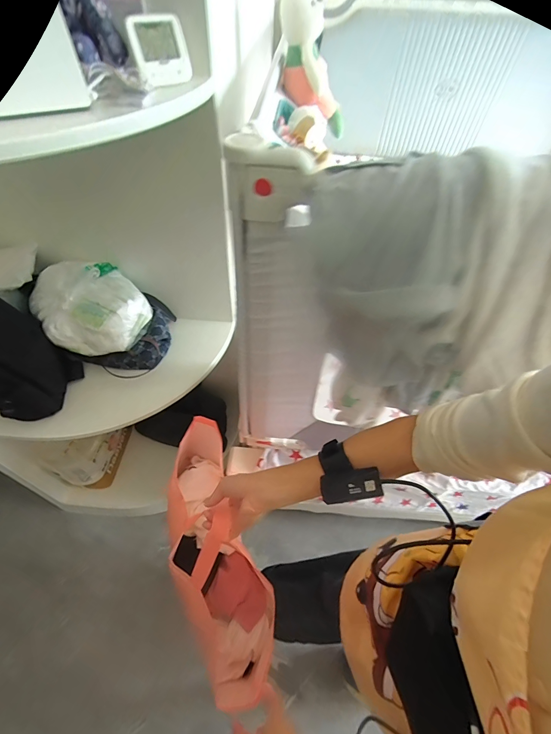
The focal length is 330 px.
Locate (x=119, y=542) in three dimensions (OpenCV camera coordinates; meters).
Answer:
(-0.574, 0.648, 1.205)

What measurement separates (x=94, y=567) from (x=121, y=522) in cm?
15.8

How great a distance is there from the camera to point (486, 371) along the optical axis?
1.411 feet

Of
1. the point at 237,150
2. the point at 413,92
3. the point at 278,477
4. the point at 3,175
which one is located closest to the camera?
the point at 237,150

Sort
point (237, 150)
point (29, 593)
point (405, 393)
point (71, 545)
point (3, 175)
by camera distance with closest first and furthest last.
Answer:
point (237, 150)
point (405, 393)
point (3, 175)
point (29, 593)
point (71, 545)

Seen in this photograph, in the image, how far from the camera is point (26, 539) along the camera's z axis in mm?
1229

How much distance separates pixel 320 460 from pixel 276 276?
0.862 feet

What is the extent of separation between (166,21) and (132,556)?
4.720 ft

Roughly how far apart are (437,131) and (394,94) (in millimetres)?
299

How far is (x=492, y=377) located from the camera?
43.5 centimetres

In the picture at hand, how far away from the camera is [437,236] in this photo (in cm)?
36.1

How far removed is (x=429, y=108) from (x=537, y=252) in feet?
5.502

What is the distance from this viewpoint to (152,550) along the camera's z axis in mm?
1218

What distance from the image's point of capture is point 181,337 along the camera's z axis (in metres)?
0.929

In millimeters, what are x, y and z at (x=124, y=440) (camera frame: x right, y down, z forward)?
(-578, 281, 1248)

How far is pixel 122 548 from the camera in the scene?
119.7 centimetres

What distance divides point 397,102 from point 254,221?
179.8cm

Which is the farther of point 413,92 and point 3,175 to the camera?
point 413,92

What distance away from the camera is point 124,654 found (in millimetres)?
1031

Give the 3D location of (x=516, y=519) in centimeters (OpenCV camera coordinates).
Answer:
(18.2, 11.6, 25.3)

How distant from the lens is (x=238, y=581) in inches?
28.28

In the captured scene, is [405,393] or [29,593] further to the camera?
[29,593]

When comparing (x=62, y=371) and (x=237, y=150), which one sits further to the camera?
(x=62, y=371)
